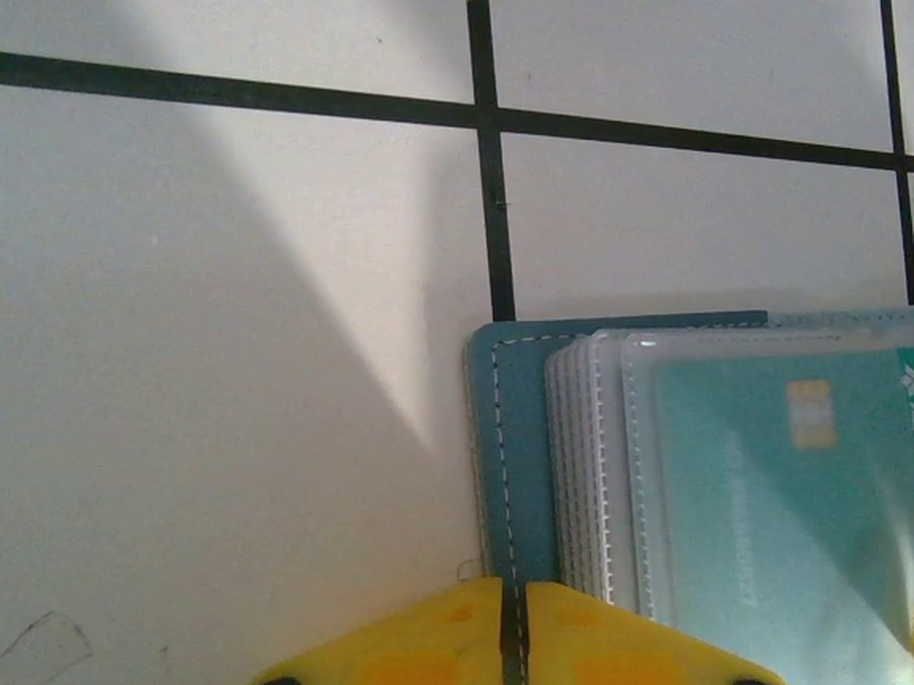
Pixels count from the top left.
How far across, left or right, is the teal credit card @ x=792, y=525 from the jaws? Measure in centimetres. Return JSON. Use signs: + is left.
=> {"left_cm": -4.5}
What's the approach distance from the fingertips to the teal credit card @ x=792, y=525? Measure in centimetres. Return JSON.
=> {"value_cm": 1.2}
